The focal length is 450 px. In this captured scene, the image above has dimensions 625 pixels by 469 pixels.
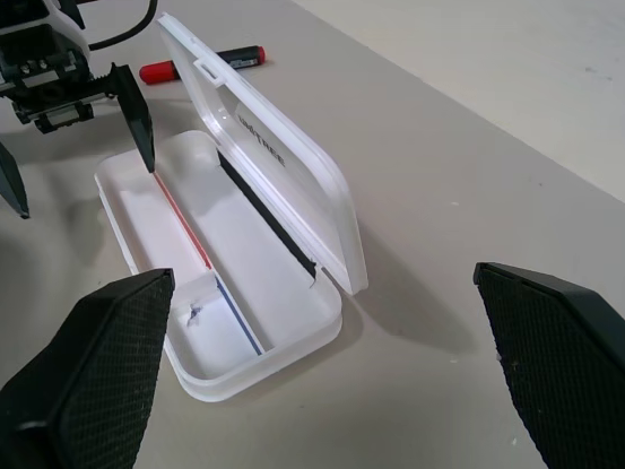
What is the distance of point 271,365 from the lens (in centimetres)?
22.1

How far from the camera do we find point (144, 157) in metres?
0.289

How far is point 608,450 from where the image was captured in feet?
0.205

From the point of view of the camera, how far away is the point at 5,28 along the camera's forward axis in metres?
0.239

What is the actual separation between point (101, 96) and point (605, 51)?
19.51 inches

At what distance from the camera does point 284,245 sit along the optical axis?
0.919 ft

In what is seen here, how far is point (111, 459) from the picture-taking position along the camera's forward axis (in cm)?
6.4

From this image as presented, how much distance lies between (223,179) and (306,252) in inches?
4.16

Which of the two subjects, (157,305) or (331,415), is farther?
(331,415)

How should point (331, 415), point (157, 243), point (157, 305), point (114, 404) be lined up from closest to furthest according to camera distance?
point (114, 404), point (157, 305), point (331, 415), point (157, 243)

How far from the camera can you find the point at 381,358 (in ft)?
0.761

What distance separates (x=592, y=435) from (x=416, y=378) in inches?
6.41

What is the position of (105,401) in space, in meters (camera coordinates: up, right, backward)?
(-0.024, -0.030, -0.063)

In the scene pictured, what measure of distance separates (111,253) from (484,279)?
0.253 meters

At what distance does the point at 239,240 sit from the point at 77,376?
0.229 metres

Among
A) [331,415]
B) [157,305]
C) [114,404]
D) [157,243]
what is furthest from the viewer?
[157,243]

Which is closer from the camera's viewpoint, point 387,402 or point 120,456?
point 120,456

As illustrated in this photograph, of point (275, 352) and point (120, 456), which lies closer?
point (120, 456)

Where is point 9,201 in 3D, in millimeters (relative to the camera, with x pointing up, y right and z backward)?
(20, -185, -263)

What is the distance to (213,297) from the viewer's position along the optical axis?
254mm

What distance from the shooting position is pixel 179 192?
0.320 meters

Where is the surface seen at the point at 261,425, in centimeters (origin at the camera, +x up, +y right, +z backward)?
(-9.0, -2.4, -20.7)

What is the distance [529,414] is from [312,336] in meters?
0.153
